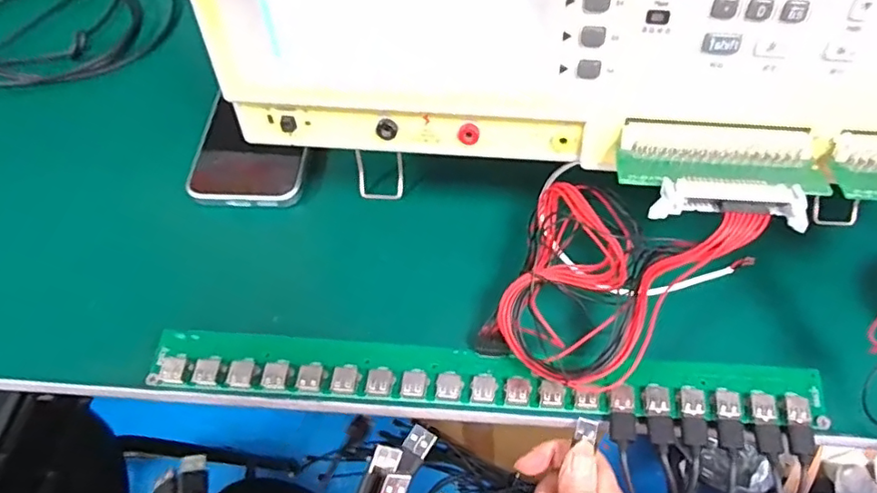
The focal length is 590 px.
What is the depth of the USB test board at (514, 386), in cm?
34.5
